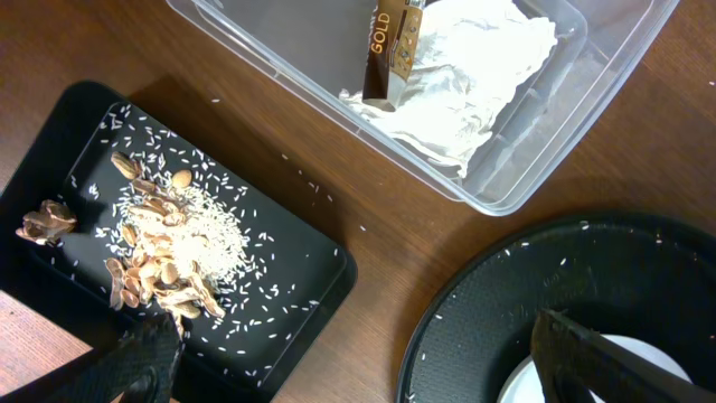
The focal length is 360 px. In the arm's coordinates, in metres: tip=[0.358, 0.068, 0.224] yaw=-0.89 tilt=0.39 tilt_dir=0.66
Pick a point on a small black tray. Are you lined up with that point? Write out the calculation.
Small black tray: pixel (56, 278)
Where the gripper would land: (356, 221)
Gap right in the picture ≈ -0.273 m
Gap up in the picture ≈ -0.054 m
Picture right, in the arm's axes = (cos(yaw), sin(yaw)) = (cos(-0.89), sin(-0.89)) = (0.629, -0.777)
Picture up, in the arm's axes = (-sin(yaw), cos(yaw)) = (0.777, 0.629)
Move = gap right * picture right + gap up * picture up = -0.273 * (0.629, -0.777) + (-0.054) * (0.777, 0.629) = (-0.214, 0.178) m
New position = tip + move = (0.358, 0.068) + (-0.214, 0.178) = (0.144, 0.246) m
Length of the move = sqrt((-0.214)^2 + 0.178^2) = 0.278 m
Lined up (within 0.02 m)? 0.278 >= 0.02, so no
